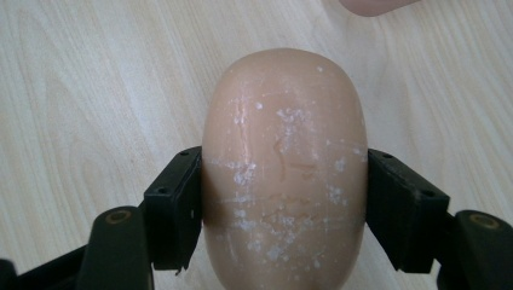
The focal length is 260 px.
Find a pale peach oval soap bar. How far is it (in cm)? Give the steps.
Location: (283, 174)
Edges: (202, 169), (367, 169)
Apparent span = 367 - 202 = 165 px
Actual span ≈ 4.8 cm
Depth = focal length * actual span / apparent span = 260 * 4.8 / 165 = 7.6 cm
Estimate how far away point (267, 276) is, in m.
0.071
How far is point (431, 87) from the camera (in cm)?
15.6
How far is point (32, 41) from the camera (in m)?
0.148
